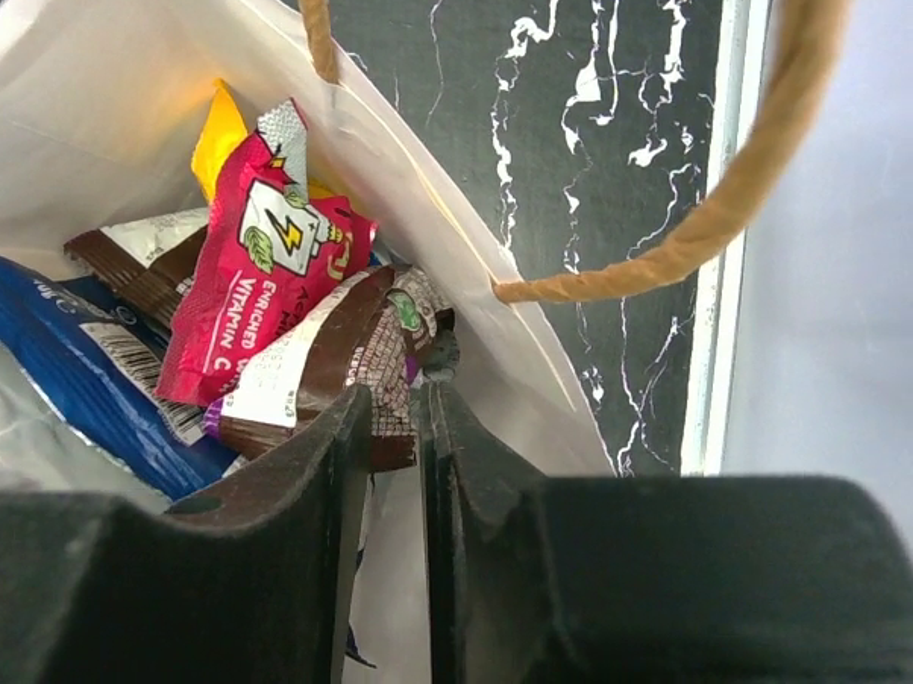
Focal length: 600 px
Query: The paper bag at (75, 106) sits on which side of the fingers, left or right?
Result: Left for the paper bag at (75, 106).
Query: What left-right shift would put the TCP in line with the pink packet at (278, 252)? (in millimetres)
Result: 35 millimetres left, more or less.
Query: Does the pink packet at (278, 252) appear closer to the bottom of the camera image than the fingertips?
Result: No.
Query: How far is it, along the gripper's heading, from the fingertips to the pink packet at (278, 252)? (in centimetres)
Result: 4.5 centimetres forward.
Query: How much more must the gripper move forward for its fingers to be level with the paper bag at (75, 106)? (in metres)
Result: Approx. 0.045 metres.
